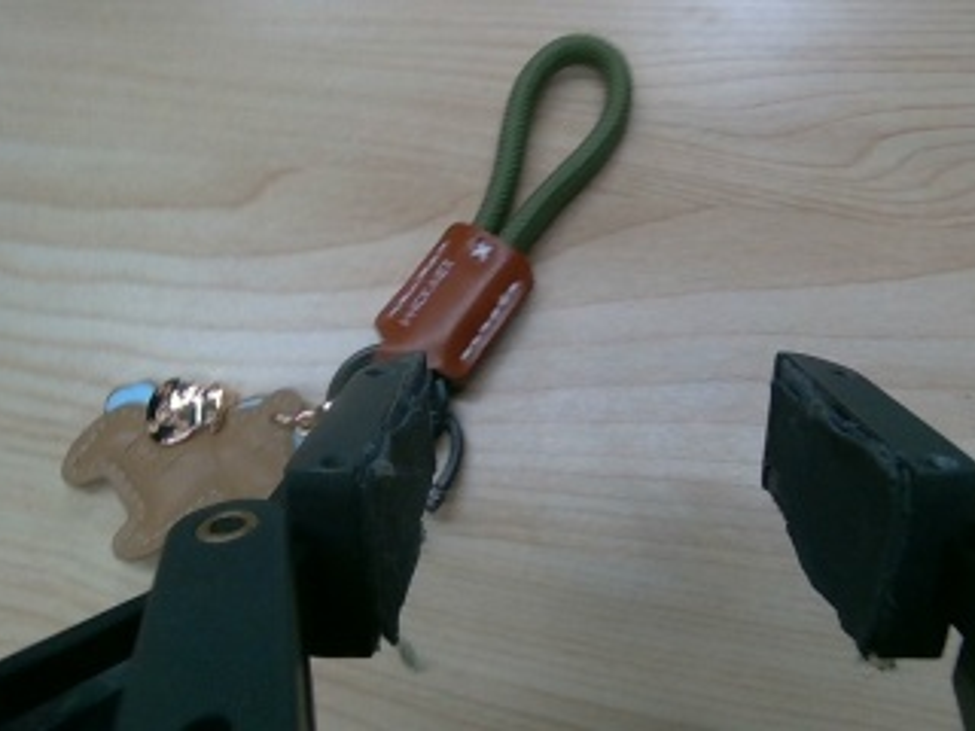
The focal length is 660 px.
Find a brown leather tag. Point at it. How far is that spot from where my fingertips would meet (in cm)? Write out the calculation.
Where the fingertips would meet: pixel (599, 403), depth ≈ 11.2 cm
Brown leather tag: pixel (446, 312), depth ≈ 14.4 cm
Ahead = object depth − fingertip depth = 14.4 − 11.2 = 3.2 cm
Right of the fingertips ≈ -3.1 cm
Down from the fingertips ≈ -1.8 cm
Straight-line distance = √(ahead² + right² + down²) = √(3.2² + (-3.1)² + (-1.8)²) = 4.8 cm
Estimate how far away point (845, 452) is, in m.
0.077
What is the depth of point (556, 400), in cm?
14.8
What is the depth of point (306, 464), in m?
0.069
